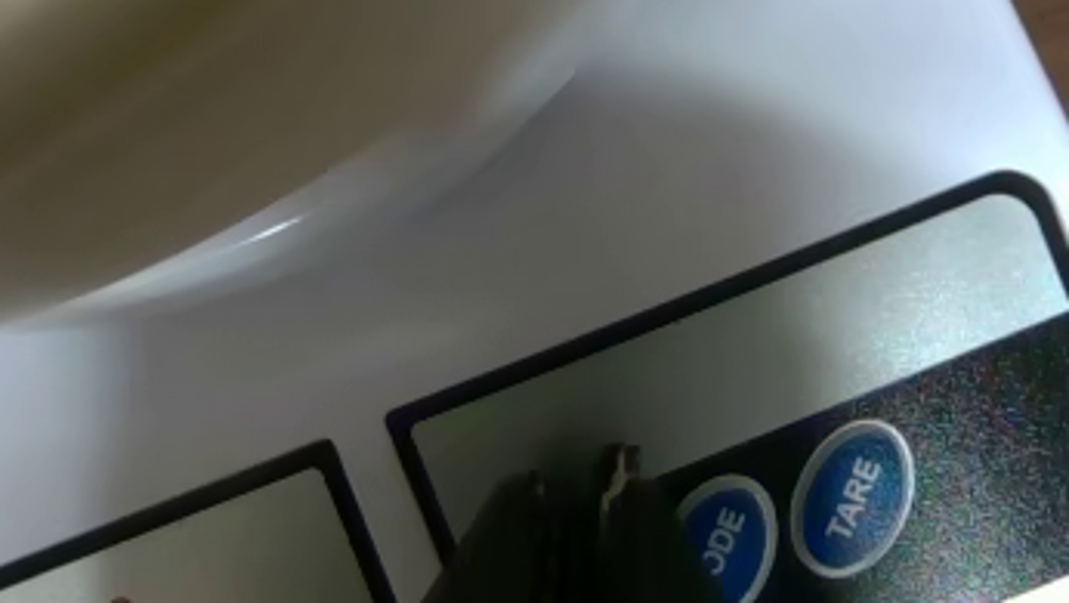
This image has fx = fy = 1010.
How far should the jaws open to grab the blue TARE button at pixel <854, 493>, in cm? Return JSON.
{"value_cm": 1.1}
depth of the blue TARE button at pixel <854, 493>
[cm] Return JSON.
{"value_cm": 9.5}
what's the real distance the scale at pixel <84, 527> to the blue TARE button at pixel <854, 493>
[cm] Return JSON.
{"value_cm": 7.3}
